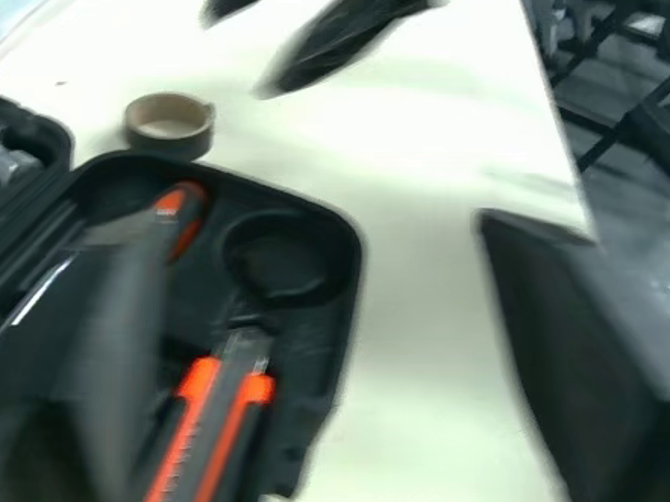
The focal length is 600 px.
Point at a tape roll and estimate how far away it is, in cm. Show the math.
Location: (149, 120)
Edges: (125, 112), (213, 135)
Span in pixels = sqrt((213 - 125)^2 + (135 - 112)^2) = 91 px
Actual span: about 5.2 cm
Distance from the camera = focal length * actual span / span in pixels = 600 * 5.2 / 91 = 34.3 cm
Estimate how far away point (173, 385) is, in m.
0.205
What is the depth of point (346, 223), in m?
0.256
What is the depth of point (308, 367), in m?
0.213
